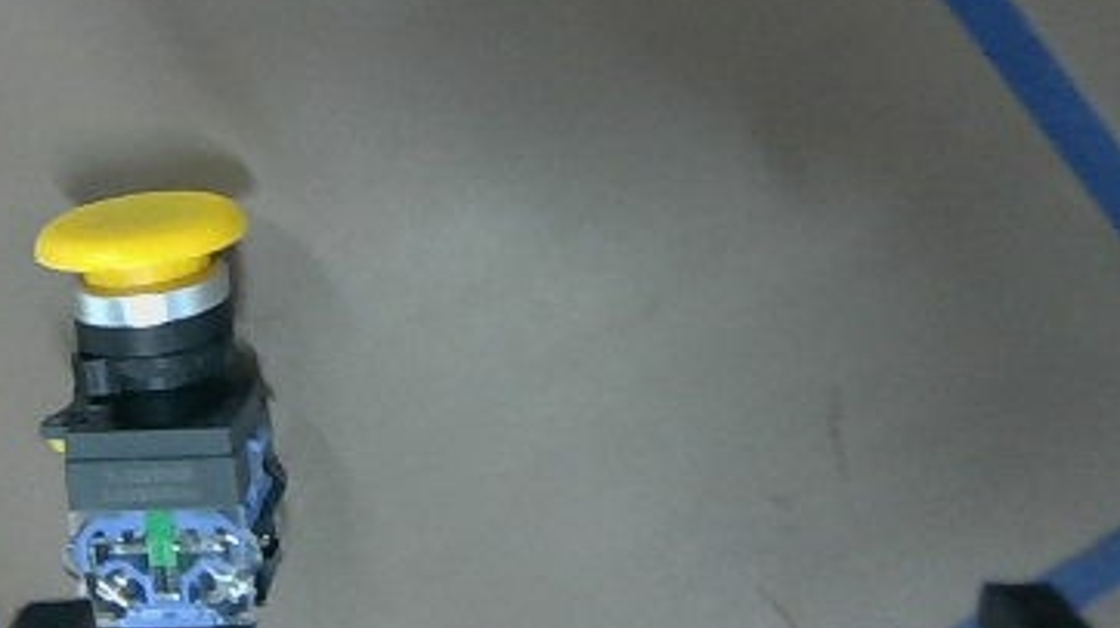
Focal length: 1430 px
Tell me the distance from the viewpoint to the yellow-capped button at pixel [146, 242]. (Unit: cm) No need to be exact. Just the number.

25

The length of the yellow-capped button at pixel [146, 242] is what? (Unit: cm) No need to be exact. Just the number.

4

